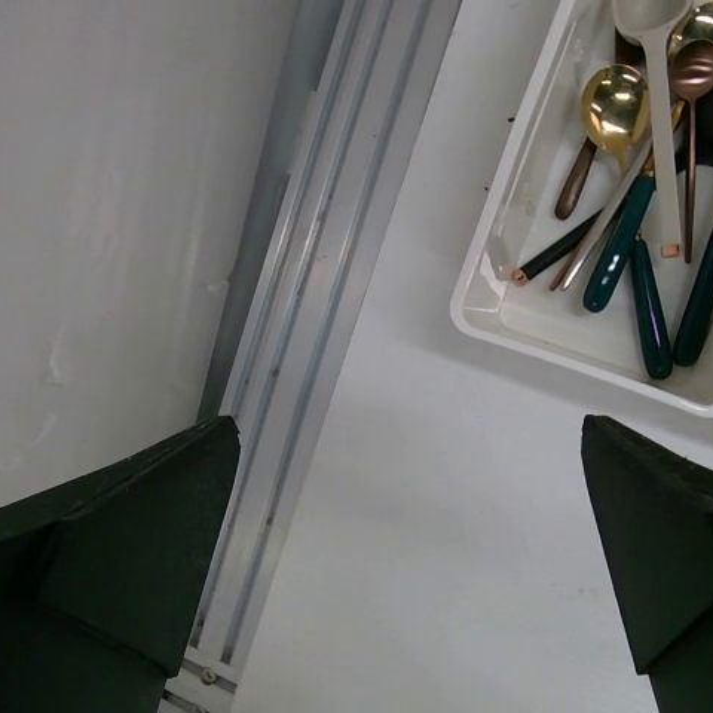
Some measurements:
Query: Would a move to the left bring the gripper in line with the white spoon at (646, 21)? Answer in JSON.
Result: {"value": false}
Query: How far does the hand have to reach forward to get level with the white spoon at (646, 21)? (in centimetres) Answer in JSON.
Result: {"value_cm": 28.6}
